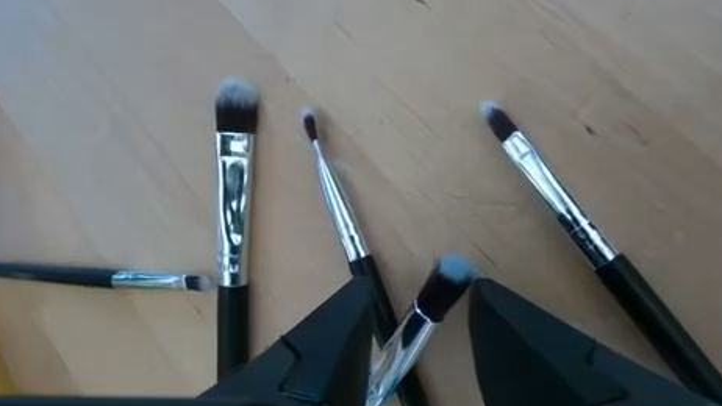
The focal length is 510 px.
Prompt: The thin dark brush near (x=238, y=99) width, in metres?
Response: 0.011 metres

